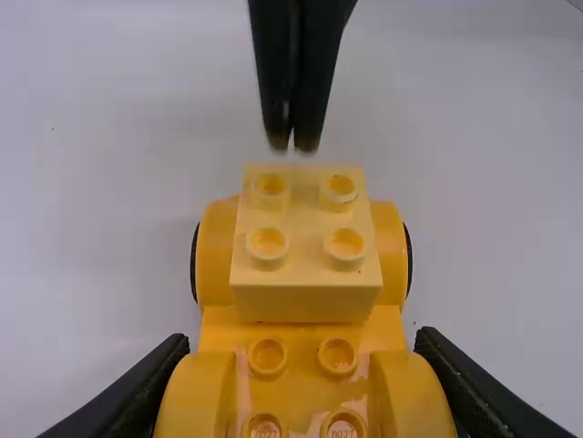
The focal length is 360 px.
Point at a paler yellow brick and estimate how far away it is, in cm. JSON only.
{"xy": [305, 299], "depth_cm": 8.0}
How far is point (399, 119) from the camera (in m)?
0.184
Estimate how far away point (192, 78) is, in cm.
20.5
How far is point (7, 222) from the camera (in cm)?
13.3
